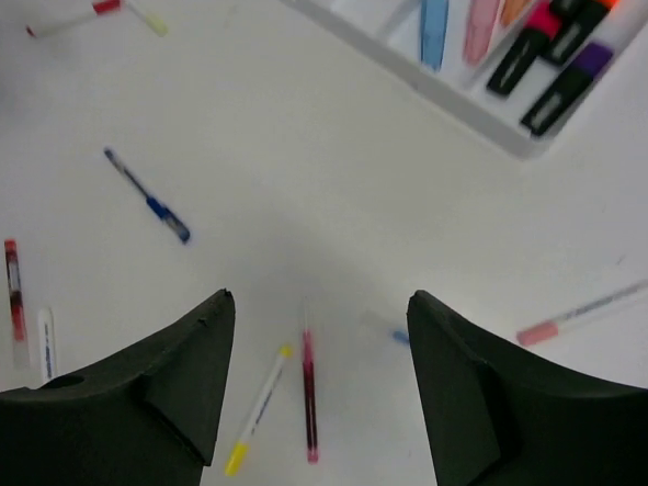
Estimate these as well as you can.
(1) If you flipped this picture across its horizontal axis, on which side of the red pen at pixel (20, 345) would the blue pen at pixel (161, 211) be: right or left?
Solution: Right
(2) Which side of the blue pen at pixel (161, 211) is the red pen at pixel (20, 345) on, left or right?
Solution: Left
(3) With y growing downward, would a filter keeping objects whose y is greater than the y of the red pen at pixel (20, 345) keep the pink highlighter at pixel (486, 2)?
Solution: No
